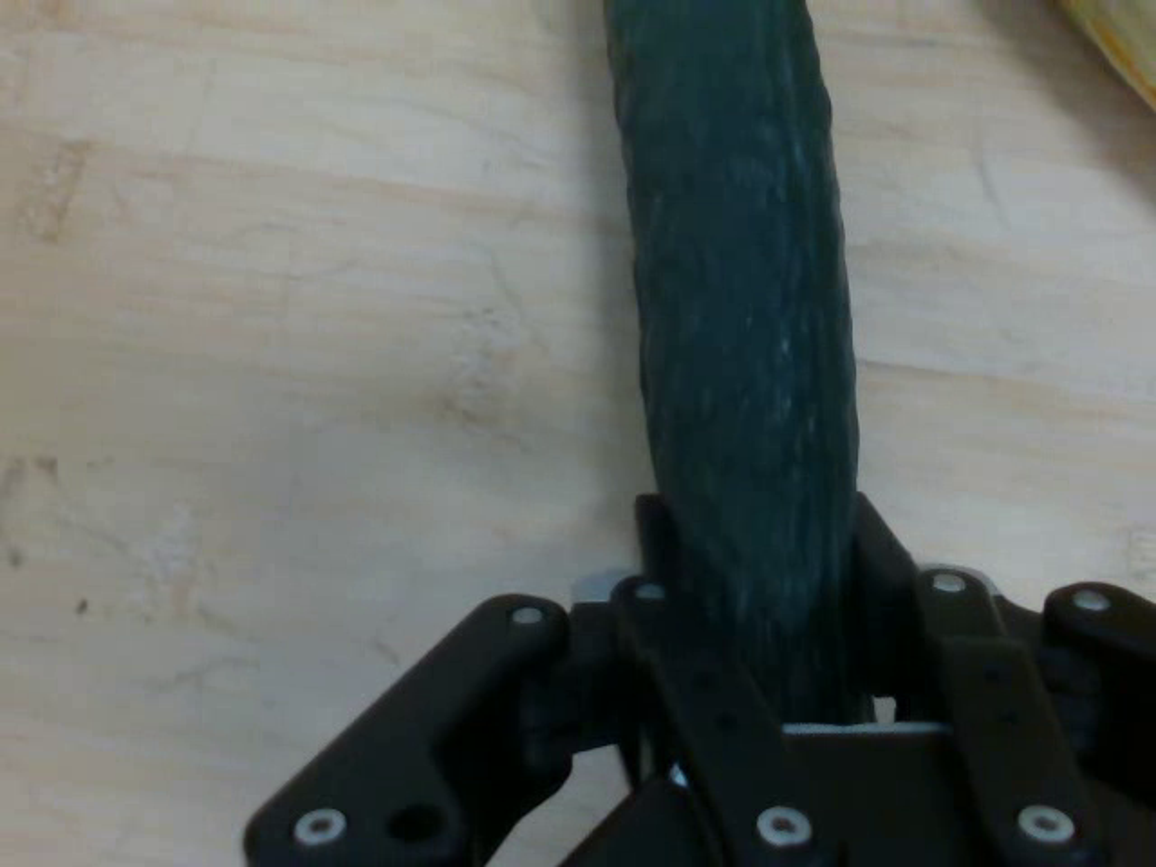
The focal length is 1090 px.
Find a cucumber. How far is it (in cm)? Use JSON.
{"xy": [730, 307], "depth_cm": 17.1}
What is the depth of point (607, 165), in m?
0.226
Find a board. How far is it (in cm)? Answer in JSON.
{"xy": [273, 362], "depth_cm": 21.8}
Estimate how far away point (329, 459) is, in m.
0.212
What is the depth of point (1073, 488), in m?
0.205
